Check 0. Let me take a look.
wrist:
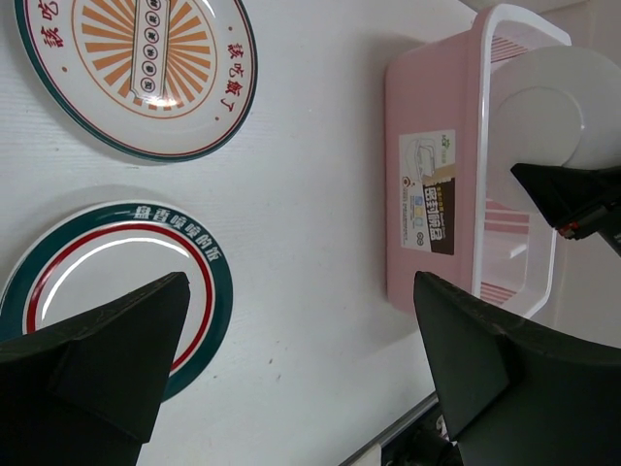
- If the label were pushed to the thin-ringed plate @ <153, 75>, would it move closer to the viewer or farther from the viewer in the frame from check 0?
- closer
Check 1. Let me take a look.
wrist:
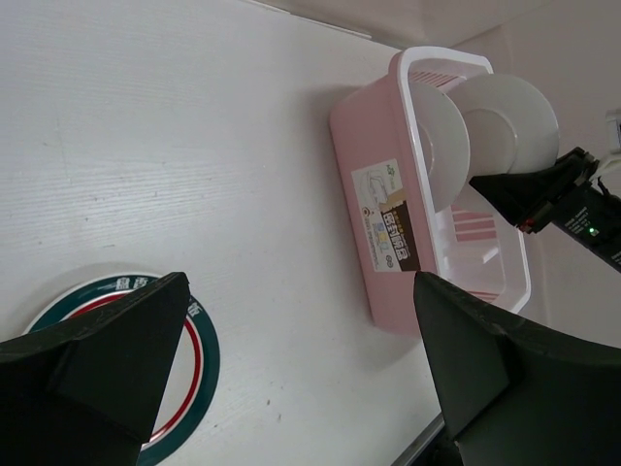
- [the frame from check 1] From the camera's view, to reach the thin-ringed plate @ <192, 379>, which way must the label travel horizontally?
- left
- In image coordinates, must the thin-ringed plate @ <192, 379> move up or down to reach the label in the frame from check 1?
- up
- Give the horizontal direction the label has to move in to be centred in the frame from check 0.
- left
